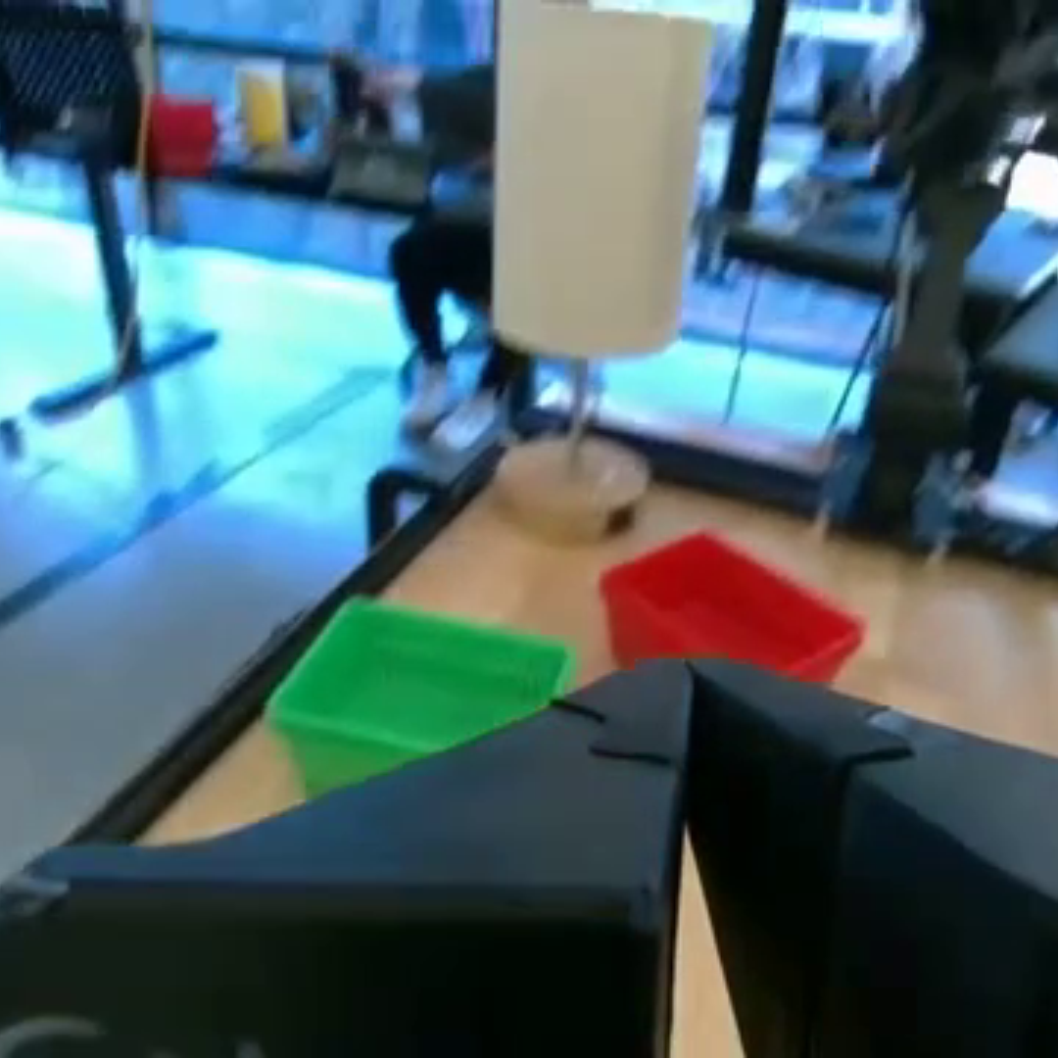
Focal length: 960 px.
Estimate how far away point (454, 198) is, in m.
2.003
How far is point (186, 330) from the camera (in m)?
3.421
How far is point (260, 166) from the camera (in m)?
2.204
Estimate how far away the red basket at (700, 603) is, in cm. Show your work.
Physical size ≈ 16.6 cm
Edge pixels: (602, 594), (846, 613)
Size in the image = √((846 - 602)² + (613 - 594)²) = 245 px
Depth = focal length · physical size / size in the image = 960 · 16.6 / 245 = 65.0 cm
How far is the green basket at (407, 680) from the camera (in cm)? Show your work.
Physical size ≈ 15.7 cm
Edge pixels: (272, 721), (512, 632)
Size in the image = √((512 - 272)² + (721 - 632)²) = 256 px
Depth = focal length · physical size / size in the image = 960 · 15.7 / 256 = 58.9 cm
